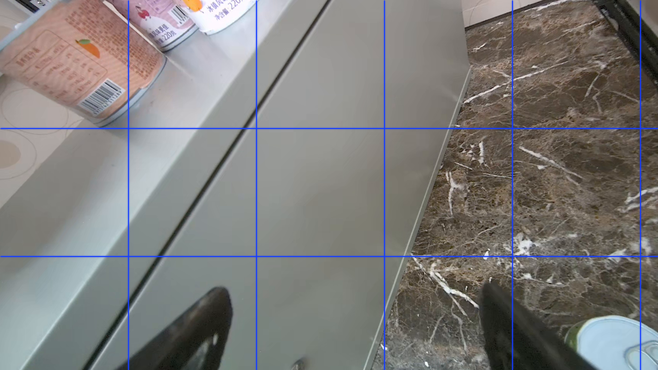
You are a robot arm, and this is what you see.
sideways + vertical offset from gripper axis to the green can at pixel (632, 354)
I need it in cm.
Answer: right by 23.7 centimetres, then down by 15.4 centimetres
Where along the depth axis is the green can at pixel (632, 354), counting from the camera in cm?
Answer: 21.8 centimetres
